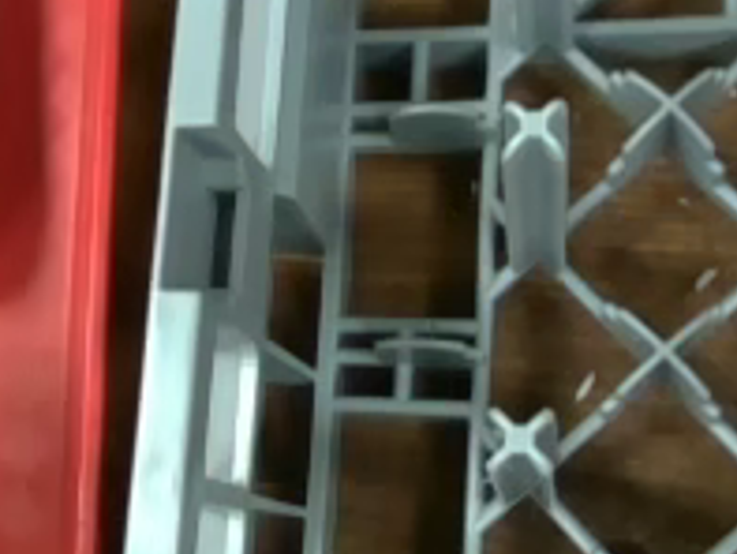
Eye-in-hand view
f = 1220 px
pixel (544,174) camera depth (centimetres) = 22
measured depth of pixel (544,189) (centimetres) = 22
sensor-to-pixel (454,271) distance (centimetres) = 30
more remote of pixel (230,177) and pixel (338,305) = pixel (338,305)
